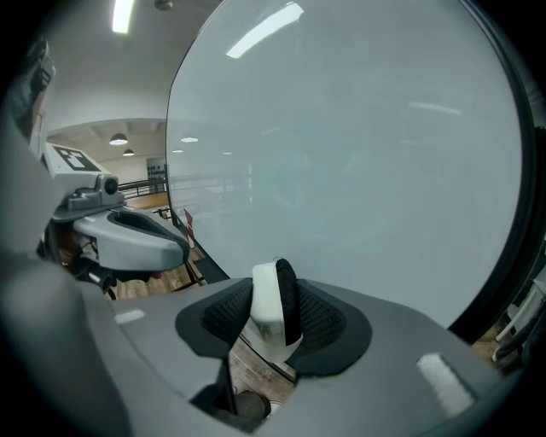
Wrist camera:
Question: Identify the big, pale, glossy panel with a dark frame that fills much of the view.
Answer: It is a whiteboard.

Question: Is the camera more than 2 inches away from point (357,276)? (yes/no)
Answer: Yes

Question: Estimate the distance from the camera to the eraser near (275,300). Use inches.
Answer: 3.3

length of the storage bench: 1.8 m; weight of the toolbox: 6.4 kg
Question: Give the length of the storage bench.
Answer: The storage bench is 1.8 m long.

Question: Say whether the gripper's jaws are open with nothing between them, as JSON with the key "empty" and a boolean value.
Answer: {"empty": false}

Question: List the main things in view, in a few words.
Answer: Whiteboard, gripper jaws, eraser, second gripper, ceiling lights

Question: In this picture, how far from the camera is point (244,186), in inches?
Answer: 6.5

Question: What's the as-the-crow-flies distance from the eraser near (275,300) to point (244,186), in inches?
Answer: 5.4

